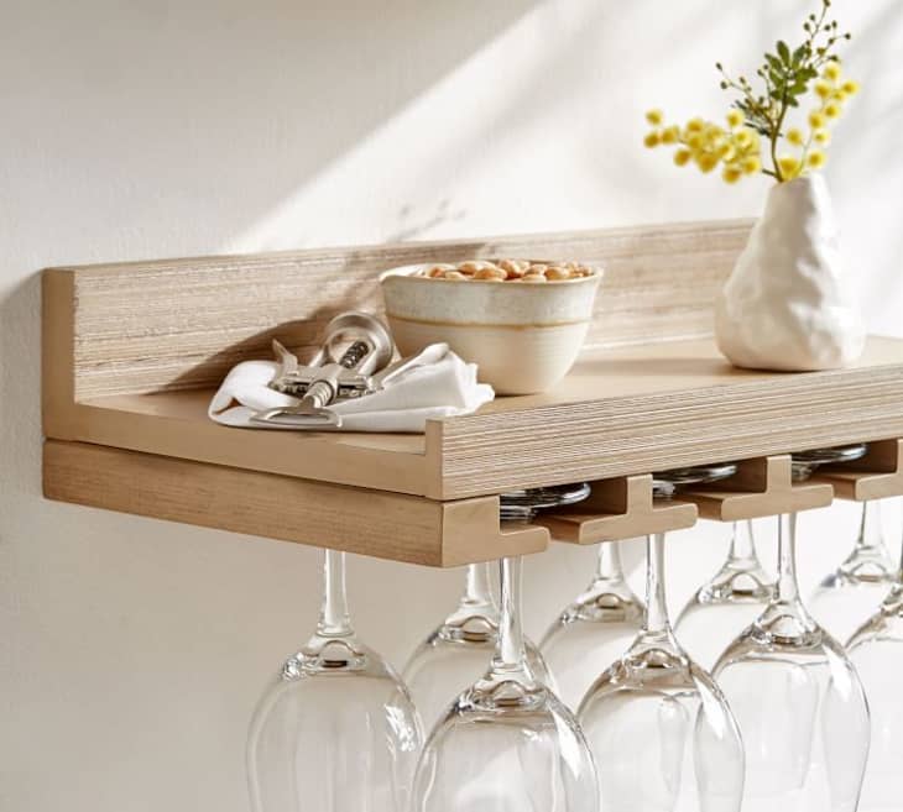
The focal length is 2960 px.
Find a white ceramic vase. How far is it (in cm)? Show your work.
Location: (792, 288)
Endpoints: (782, 370), (804, 177)
Apparent size = sqrt((804 - 782)^2 + (370 - 177)^2) = 194 px
Real size ≈ 11.2 cm
Distance from the camera = focal length * real size / apparent size = 2960 * 11.2 / 194 = 170.9 cm
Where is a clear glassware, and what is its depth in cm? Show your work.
Location: (796, 705)
Endpoints: (781, 517), (813, 811)
Apparent size = sqrt((813 - 781)^2 + (811 - 517)^2) = 296 px
Real size ≈ 17.0 cm
Distance from the camera = focal length * real size / apparent size = 2960 * 17.0 / 296 = 170.0 cm
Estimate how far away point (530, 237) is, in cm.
179.2
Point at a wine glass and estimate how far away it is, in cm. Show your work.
Location: (334, 723)
Endpoints: (327, 810), (344, 555)
Apparent size = sqrt((344 - 327)^2 + (810 - 555)^2) = 256 px
Real size ≈ 13.7 cm
Distance from the camera = focal length * real size / apparent size = 2960 * 13.7 / 256 = 158.4 cm
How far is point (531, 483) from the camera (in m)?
1.485
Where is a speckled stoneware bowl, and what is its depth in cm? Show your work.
Location: (494, 324)
Endpoints: (387, 307), (585, 336)
Apparent size = sqrt((585 - 387)^2 + (336 - 307)^2) = 200 px
Real size ≈ 10.8 cm
Distance from the camera = focal length * real size / apparent size = 2960 * 10.8 / 200 = 159.8 cm
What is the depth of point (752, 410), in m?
1.606
